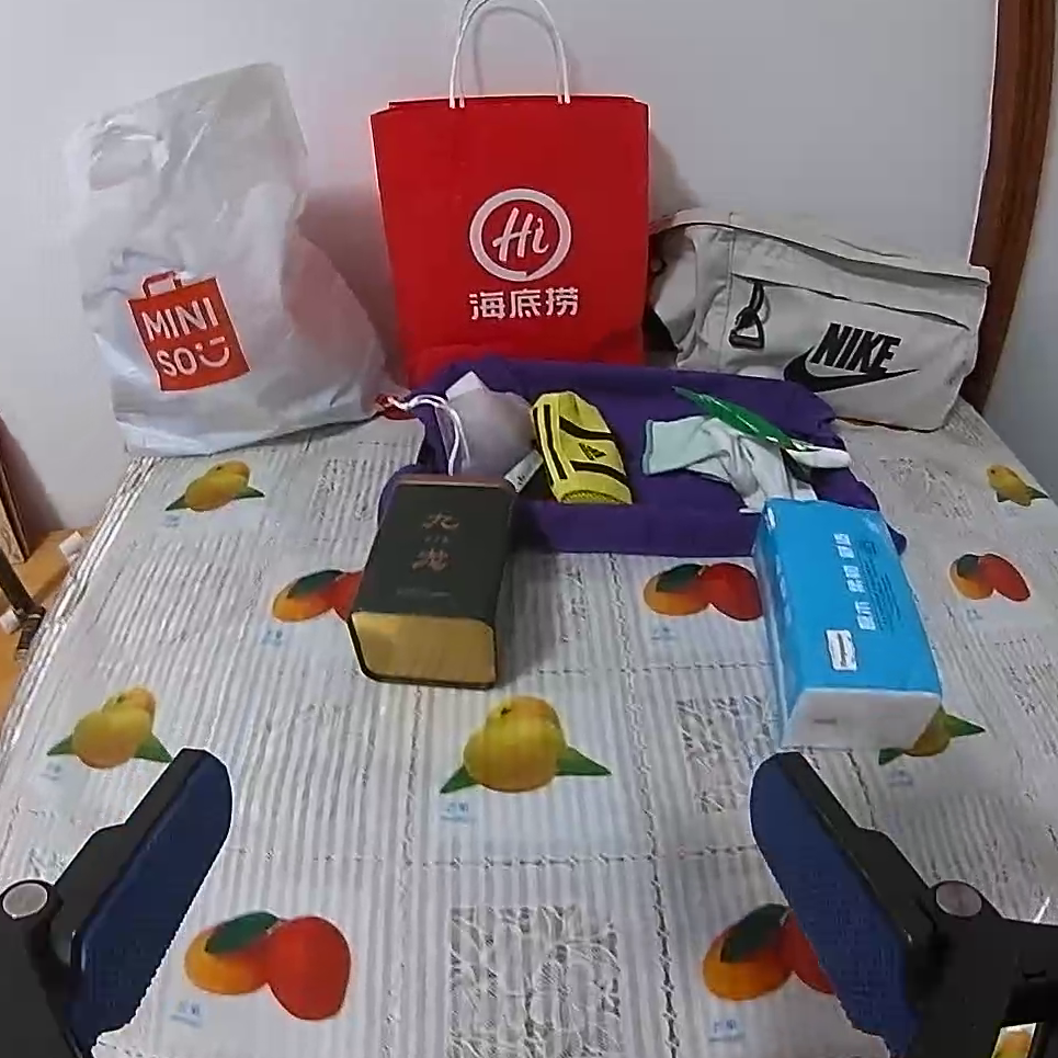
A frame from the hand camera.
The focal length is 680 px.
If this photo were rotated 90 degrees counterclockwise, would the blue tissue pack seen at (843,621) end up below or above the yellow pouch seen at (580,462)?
above

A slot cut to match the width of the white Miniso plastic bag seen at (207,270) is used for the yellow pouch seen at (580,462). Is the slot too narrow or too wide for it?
too wide

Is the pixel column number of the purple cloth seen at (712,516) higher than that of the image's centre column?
yes

